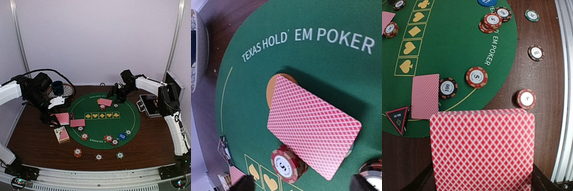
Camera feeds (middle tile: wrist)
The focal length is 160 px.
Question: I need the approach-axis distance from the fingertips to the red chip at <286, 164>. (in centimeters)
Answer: Close to 4.8 cm.

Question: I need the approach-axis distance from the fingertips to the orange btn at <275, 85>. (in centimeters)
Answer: Close to 8.2 cm.

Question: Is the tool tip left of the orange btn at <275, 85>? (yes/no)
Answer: No.

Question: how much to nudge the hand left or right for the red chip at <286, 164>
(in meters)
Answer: 0.016 m to the left, more or less.

